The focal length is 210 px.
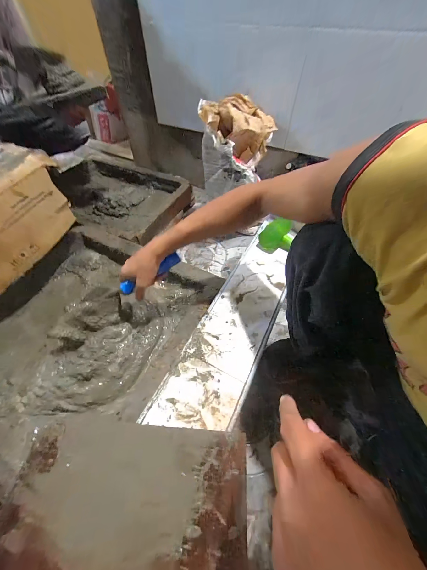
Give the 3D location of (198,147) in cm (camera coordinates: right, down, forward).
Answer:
(-7.2, -64.8, 100.3)

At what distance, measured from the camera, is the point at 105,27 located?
764mm

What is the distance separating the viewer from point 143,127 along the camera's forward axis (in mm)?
941

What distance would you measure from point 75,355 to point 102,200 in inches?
28.01

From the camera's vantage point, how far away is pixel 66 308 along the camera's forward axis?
64.9cm

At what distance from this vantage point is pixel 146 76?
83.6cm

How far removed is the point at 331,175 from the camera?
1.117 ft

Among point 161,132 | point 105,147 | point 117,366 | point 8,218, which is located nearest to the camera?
point 117,366

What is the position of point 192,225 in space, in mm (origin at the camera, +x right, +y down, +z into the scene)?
(-41, -118, 422)

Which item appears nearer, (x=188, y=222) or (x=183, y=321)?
(x=188, y=222)

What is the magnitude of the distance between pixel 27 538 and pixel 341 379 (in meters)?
0.67

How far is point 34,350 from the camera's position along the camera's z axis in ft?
1.82

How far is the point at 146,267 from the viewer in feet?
1.45

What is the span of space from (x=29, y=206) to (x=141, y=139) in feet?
2.26

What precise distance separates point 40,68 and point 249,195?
74.5cm

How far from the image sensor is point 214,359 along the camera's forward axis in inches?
17.81

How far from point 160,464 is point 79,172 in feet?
3.95

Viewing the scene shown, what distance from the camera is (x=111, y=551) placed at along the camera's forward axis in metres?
0.29

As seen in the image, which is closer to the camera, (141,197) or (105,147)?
(141,197)

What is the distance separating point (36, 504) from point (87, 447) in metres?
0.09

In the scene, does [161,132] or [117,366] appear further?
[161,132]

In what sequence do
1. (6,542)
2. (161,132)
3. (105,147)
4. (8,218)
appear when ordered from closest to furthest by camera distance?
(6,542) → (8,218) → (161,132) → (105,147)

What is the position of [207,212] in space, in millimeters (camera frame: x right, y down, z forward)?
(-13, -142, 418)
